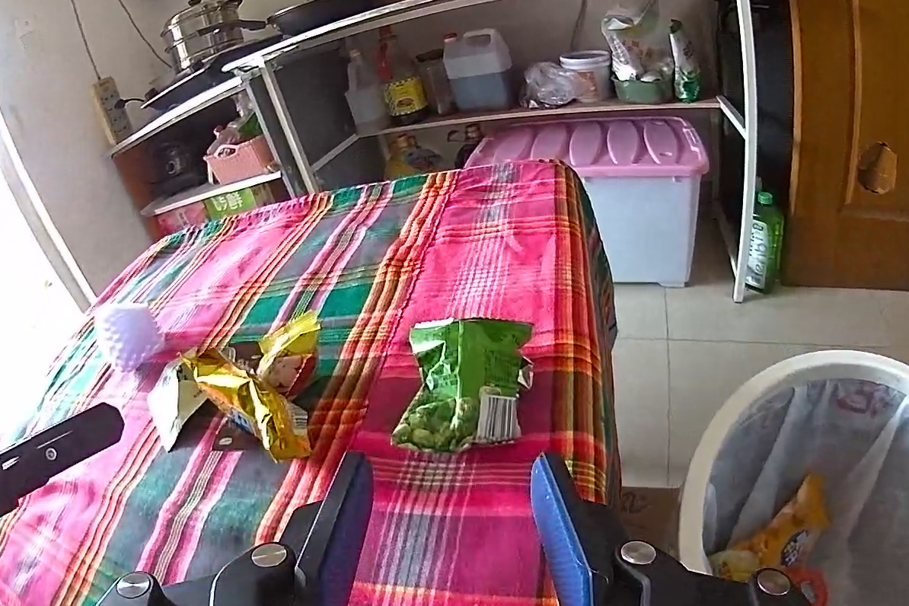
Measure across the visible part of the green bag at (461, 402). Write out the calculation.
True size ≈ 6.3 cm
Edge pixels: (456, 452), (470, 319)
Size in the image = √((470 - 456)² + (452 - 319)²) = 134 px
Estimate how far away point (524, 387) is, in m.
0.210
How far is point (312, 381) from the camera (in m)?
0.269
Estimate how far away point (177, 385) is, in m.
0.270
